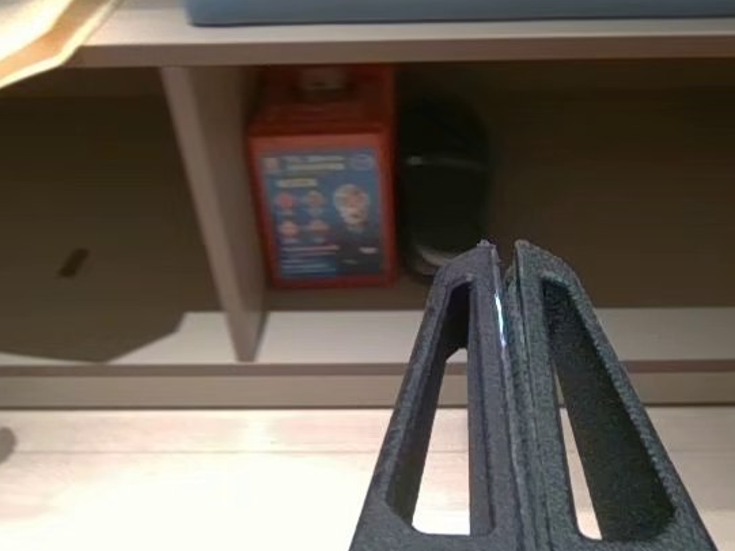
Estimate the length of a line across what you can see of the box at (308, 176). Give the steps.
True size ≈ 13.5 cm
Edges: (253, 178), (392, 175)
Size in pixels = √((392 - 253)² + (178 - 175)²) = 139 px
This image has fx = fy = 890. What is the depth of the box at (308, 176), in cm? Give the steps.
Depth = focal length × true size / size in pixels = 890 × 13.5 / 139 = 86.4 cm
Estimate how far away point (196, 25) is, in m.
0.663
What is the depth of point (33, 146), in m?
1.145
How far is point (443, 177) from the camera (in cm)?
98.5
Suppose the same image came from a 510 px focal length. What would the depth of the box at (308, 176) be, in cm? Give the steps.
Depth = focal length × true size / size in pixels = 510 × 13.5 / 139 = 49.5 cm
